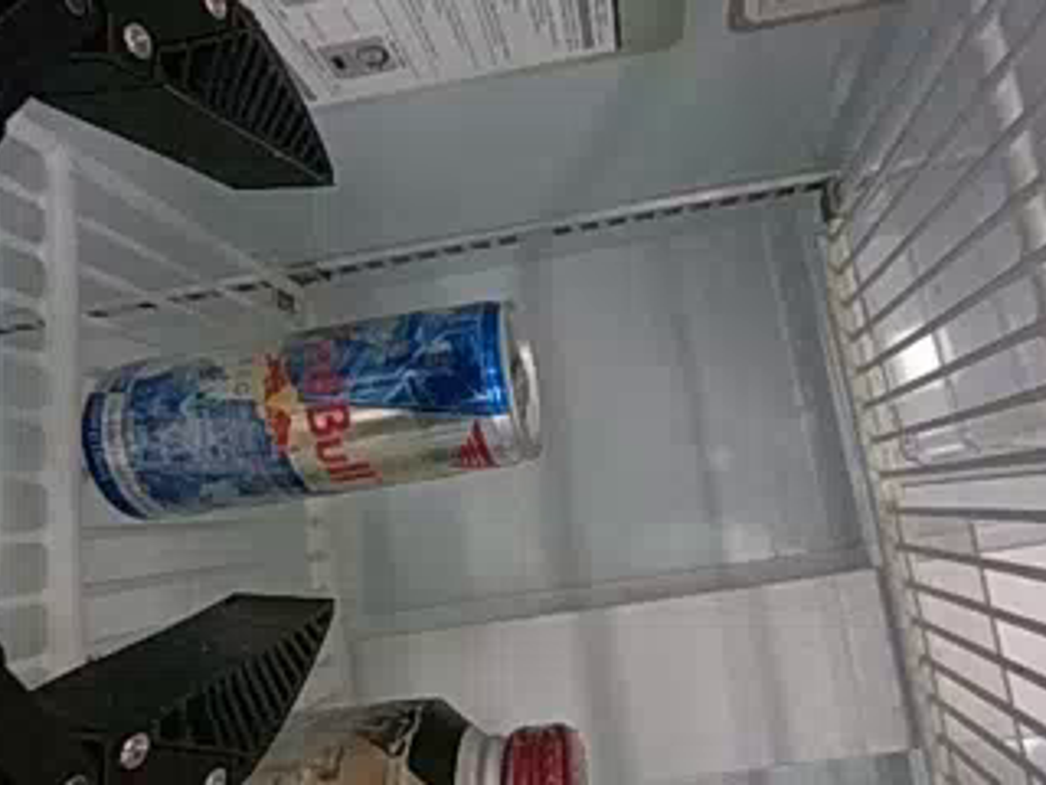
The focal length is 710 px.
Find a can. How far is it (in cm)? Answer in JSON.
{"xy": [387, 400], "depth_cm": 20.3}
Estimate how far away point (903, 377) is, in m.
0.309
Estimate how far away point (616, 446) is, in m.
0.374
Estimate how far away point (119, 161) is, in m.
0.244
